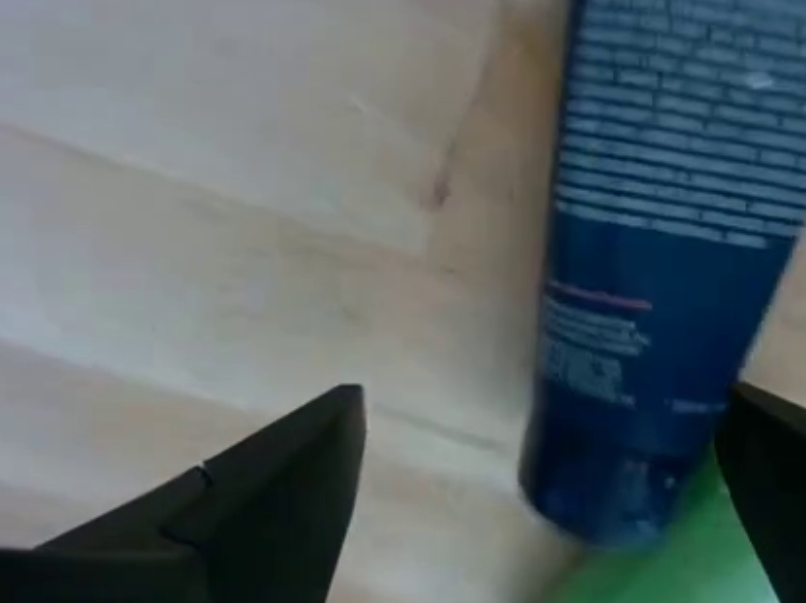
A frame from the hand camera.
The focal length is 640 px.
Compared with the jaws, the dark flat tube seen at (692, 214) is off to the right.
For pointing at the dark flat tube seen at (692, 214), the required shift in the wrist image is up.
